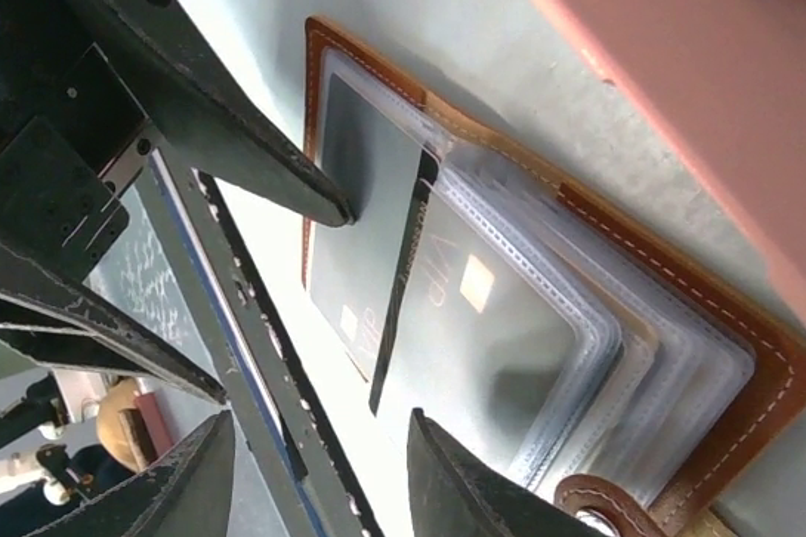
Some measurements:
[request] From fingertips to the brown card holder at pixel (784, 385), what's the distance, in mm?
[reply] about 90 mm
